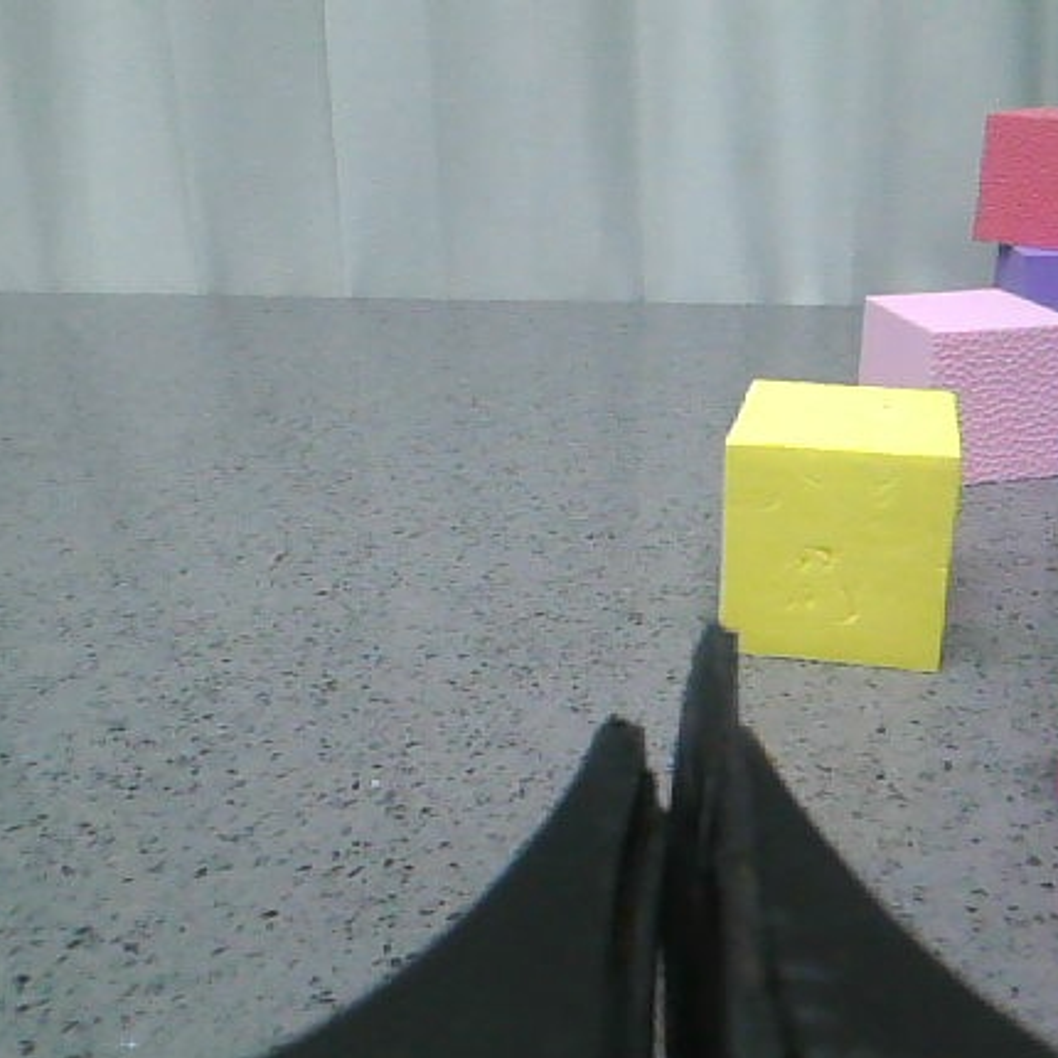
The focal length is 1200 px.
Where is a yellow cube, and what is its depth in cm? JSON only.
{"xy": [842, 473], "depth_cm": 30.5}
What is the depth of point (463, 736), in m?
0.292
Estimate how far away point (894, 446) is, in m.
0.306
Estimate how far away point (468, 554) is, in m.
0.393
